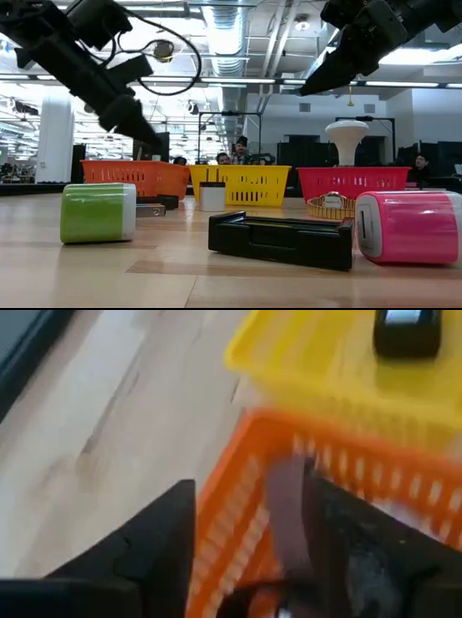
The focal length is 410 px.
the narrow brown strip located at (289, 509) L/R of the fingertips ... right
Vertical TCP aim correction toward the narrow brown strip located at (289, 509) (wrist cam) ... down
